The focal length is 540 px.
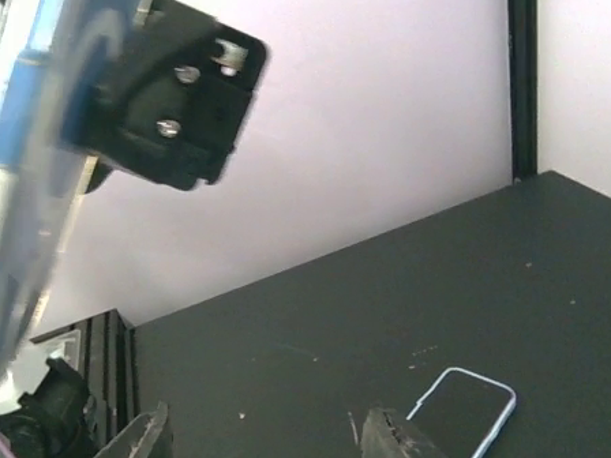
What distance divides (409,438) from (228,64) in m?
0.174

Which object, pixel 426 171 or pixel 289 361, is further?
pixel 426 171

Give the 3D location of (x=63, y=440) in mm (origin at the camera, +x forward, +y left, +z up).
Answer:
(502, 241, -212)

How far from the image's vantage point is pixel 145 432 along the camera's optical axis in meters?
0.084

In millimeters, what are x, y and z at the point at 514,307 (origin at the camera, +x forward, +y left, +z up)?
(660, -250, -95)

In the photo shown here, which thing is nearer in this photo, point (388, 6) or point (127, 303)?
point (388, 6)

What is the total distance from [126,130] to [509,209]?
2.497 feet

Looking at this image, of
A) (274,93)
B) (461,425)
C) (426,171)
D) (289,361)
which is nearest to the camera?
(461,425)

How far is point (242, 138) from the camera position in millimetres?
781

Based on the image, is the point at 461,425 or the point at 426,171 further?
the point at 426,171

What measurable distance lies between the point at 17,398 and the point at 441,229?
621 millimetres

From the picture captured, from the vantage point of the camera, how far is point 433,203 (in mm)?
917

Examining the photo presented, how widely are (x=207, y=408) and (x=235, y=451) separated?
0.079 meters

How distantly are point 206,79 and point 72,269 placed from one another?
674 millimetres

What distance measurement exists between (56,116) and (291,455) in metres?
0.510

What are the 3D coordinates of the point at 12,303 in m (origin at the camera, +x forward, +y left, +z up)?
(0.109, 0.063, -0.016)

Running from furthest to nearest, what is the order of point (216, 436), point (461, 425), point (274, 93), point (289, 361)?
point (274, 93)
point (289, 361)
point (216, 436)
point (461, 425)

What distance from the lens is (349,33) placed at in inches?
30.23

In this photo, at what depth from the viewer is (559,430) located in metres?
0.510

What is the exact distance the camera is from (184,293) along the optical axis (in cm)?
85.6

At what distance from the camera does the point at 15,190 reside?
0.099 m

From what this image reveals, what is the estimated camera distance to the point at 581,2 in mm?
745

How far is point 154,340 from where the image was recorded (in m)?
0.759
